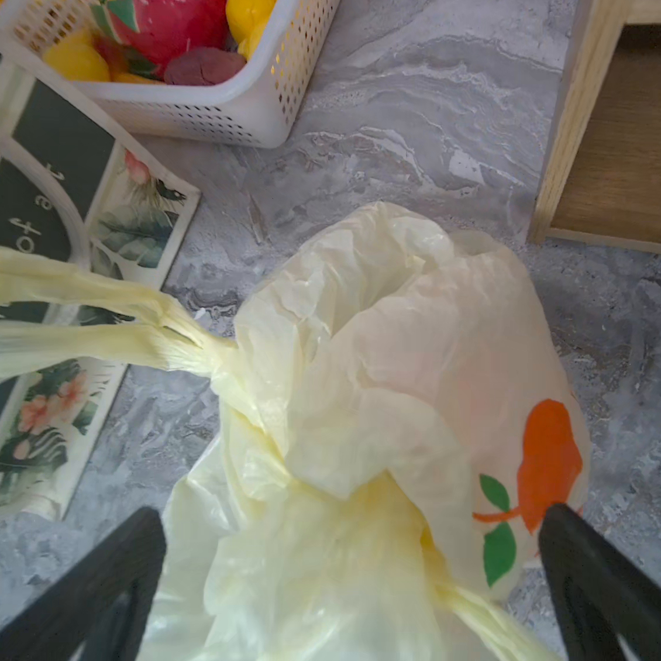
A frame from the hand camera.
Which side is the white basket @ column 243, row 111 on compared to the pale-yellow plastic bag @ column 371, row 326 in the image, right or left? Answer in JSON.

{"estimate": "left"}

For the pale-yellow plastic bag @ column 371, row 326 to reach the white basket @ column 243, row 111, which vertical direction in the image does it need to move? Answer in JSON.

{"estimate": "up"}

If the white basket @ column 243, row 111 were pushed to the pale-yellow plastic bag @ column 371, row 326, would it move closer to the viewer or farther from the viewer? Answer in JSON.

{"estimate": "closer"}

